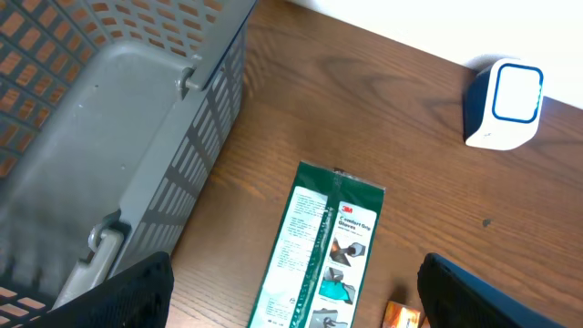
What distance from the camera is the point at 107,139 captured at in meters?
0.421

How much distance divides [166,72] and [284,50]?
0.646 feet

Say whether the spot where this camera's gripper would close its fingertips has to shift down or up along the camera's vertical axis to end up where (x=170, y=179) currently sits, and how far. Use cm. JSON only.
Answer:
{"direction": "up", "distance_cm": 2.1}

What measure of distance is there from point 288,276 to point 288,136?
0.685ft

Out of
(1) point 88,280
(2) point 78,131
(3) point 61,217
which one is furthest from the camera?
(2) point 78,131

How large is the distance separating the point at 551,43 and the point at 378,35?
0.257 m

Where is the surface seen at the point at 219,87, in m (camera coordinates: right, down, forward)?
(-0.067, -0.071, 0.270)

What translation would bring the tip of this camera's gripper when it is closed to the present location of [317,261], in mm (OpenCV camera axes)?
(34, 103, 319)

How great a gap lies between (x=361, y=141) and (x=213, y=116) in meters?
0.266

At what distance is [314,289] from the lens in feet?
1.325

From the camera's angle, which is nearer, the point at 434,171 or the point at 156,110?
the point at 156,110

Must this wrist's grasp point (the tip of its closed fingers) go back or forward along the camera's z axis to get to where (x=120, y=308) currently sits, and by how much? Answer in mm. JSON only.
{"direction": "back", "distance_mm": 24}

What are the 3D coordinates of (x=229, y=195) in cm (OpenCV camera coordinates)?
(-9.5, 4.6, 43.8)

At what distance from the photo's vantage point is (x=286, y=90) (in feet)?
1.609

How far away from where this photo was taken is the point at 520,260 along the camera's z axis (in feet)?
1.488

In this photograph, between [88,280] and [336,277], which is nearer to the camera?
[88,280]

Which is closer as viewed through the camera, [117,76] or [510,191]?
[117,76]

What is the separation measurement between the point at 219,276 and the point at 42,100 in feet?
1.084

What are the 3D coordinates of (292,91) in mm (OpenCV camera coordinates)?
(-1, -120, 491)

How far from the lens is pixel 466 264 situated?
1.458ft

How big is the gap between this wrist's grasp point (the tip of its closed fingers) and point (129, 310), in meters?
0.046

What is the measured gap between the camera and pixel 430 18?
471mm

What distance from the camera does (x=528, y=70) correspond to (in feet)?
1.439

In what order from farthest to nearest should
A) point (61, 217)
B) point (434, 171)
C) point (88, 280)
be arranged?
point (434, 171) → point (61, 217) → point (88, 280)

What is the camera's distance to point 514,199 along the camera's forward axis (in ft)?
1.569

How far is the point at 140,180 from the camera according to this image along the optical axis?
0.172 meters

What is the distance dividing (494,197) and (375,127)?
0.729ft
